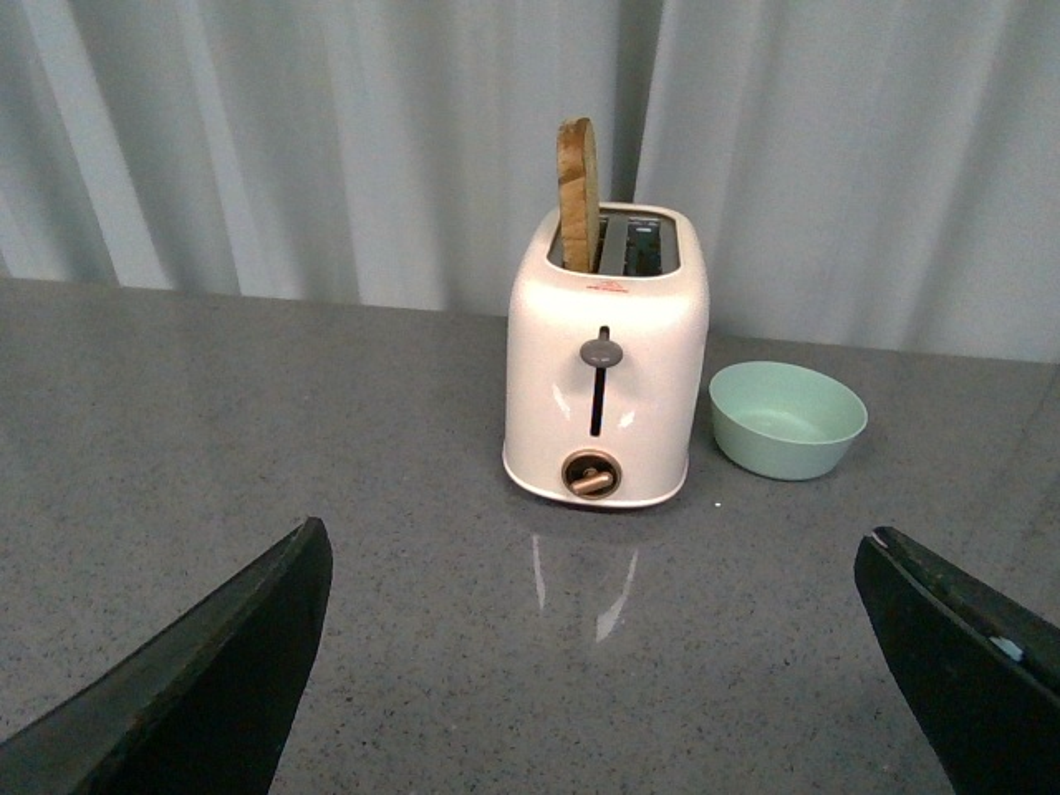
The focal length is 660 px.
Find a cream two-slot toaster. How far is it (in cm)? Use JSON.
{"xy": [605, 343], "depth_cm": 36.9}
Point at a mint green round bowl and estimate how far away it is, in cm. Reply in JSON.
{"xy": [789, 421], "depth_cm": 56.1}
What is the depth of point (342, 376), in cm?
62.2
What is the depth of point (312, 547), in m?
0.09
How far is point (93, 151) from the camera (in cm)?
69.1
